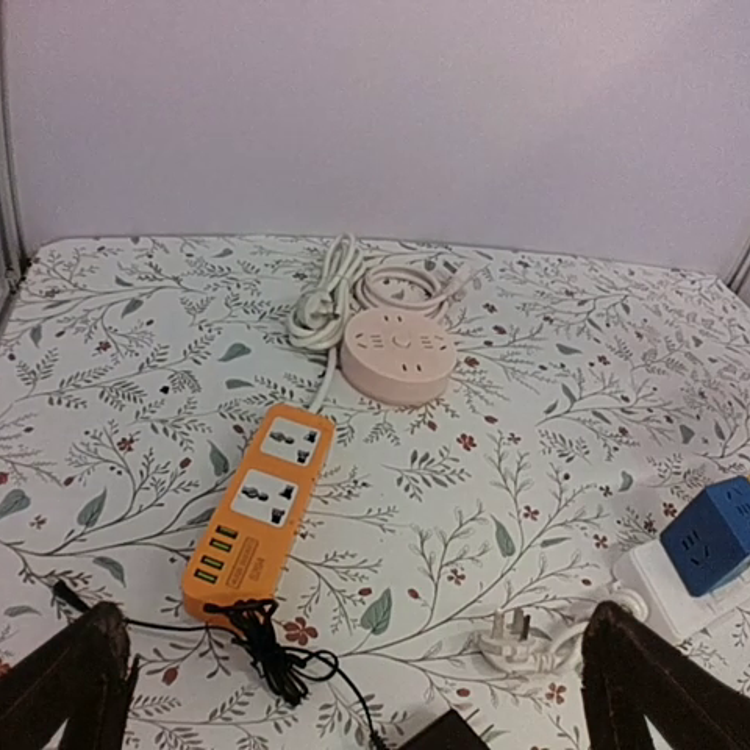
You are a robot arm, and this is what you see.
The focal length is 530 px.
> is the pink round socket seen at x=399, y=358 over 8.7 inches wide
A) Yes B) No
B)
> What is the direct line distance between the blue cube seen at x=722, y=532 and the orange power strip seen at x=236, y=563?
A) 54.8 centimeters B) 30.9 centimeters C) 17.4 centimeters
B)
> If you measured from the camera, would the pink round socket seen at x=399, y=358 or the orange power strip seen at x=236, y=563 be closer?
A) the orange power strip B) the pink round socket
A)
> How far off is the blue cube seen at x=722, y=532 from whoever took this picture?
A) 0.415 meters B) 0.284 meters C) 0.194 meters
B)
